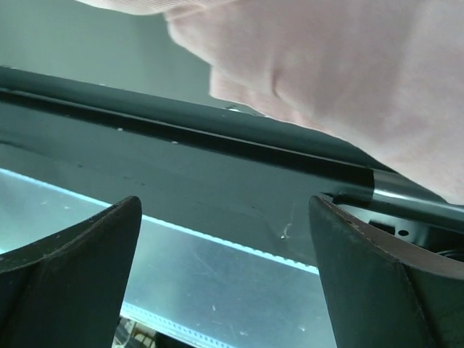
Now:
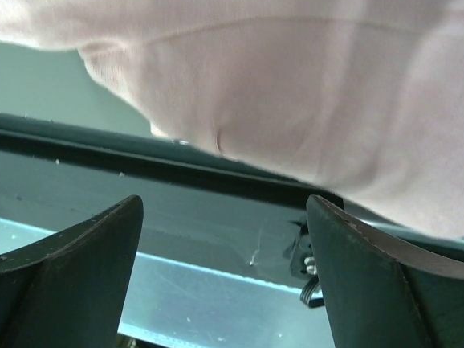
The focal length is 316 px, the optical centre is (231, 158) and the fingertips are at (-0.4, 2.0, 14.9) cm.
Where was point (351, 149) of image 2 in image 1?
[384, 107]
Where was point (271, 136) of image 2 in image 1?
[315, 87]
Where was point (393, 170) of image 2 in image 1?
[420, 131]
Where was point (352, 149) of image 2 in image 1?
[385, 107]
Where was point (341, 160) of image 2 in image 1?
[376, 116]
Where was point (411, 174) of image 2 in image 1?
[436, 134]
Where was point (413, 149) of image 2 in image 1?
[439, 109]
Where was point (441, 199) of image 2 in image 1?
out of view
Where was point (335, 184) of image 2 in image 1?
[368, 144]
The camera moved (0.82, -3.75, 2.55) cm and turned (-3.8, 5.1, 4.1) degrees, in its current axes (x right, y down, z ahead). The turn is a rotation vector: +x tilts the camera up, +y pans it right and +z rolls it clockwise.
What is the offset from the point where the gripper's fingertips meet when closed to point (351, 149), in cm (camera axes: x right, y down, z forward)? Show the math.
Same point in image 1: (384, 107)
Lens distortion: small
With the camera's turn undone = (384, 107) rotated by (3.8, -5.1, -4.1) degrees = (348, 78)
Disparity in y = 78 − 149 = -71 px
Pixels from centre = 78 − 158 = -80 px
Depth = (focal length × move down − pixels from centre × move ahead) / disparity = (316 × (-3.75) − (-80) × 2.55) / (-71) = (-1185 − (-204)) / (-71) = -981 / (-71) = 13.8 cm
Right of the camera = (x − centre x) × depth / focal length = (351 − 231) × 13.8 / 316 = 5.2 cm
Down from the camera = (y − centre y) × depth / focal length = (149 − 158) × 13.8 / 316 = -0.4 cm
Offset = (right, down, depth) − fingertips = (5.2, -0.4, 13.8) − (-0.4, 2.0, 14.9) = (5.6, -2.4, -1.1) cm
Between the fingers? no
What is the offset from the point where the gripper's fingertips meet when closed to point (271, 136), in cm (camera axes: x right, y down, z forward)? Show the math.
Same point in image 1: (315, 87)
Lens distortion: small
With the camera's turn undone = (315, 87) rotated by (3.8, -5.1, -4.1) degrees = (281, 61)
Disparity in y = 61 − 136 = -75 px
Pixels from centre = 61 − 158 = -97 px
Depth = (focal length × move down − pixels from centre × move ahead) / disparity = (316 × (-3.75) − (-97) × 2.55) / (-75) = (-1185 − (-247.35)) / (-75) = -937.65 / (-75) = 12.5 cm
Right of the camera = (x − centre x) × depth / focal length = (271 − 231) × 12.5 / 316 = 1.6 cm
Down from the camera = (y − centre y) × depth / focal length = (136 − 158) × 12.5 / 316 = -0.9 cm
Offset = (right, down, depth) − fingertips = (1.6, -0.9, 12.5) − (-0.4, 2.0, 14.9) = (2.0, -2.9, -2.4) cm
Between the fingers? no
